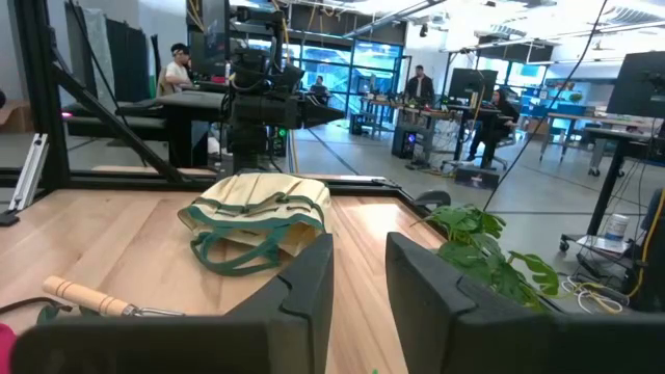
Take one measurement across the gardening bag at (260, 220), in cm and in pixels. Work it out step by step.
True size ≈ 14.1 cm
Edges: (242, 175), (278, 265)
Apparent size = √((278 - 242)² + (265 - 175)²) = 97 px
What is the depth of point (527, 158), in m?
5.75
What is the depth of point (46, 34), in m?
0.58
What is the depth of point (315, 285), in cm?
6.9
